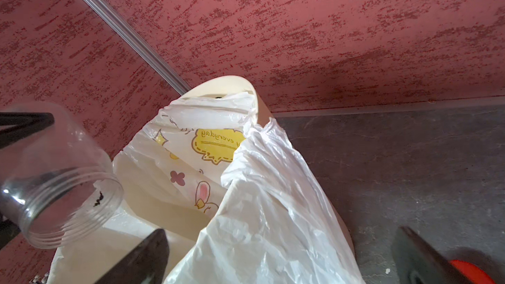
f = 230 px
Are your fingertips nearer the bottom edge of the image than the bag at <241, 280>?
No
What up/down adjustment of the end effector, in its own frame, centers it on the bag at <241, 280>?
Down 75mm
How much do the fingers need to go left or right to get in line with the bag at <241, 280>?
Left 25mm
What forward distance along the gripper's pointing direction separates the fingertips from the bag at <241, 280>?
Approx. 28mm
